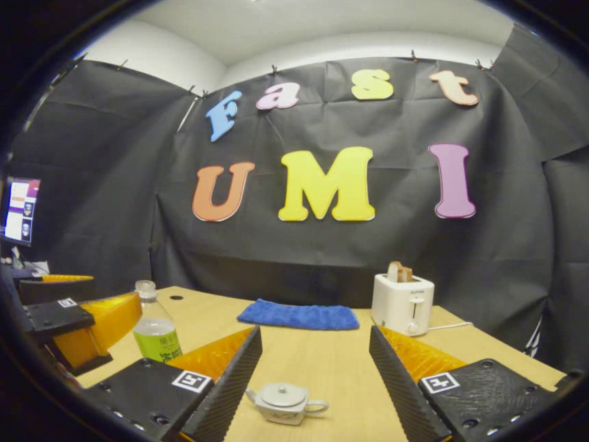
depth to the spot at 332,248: 74.5 centimetres.
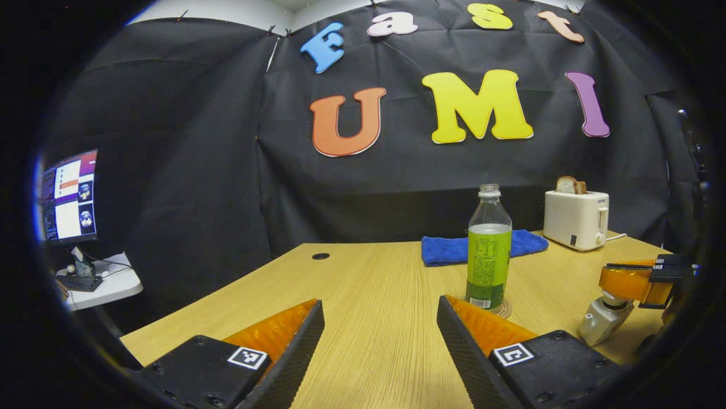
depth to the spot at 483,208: 25.3 centimetres.
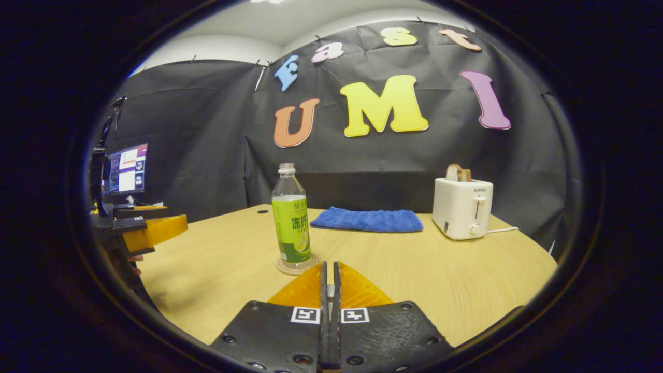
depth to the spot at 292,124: 83.8 centimetres.
